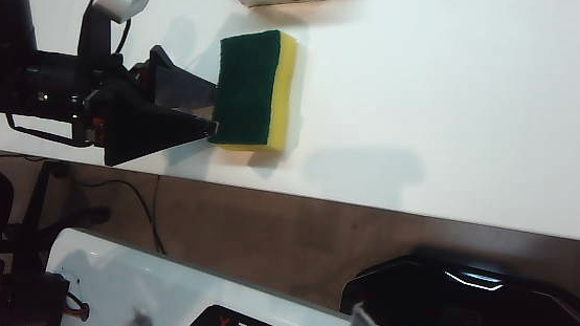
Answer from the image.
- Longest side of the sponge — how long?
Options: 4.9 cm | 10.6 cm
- 10.6 cm
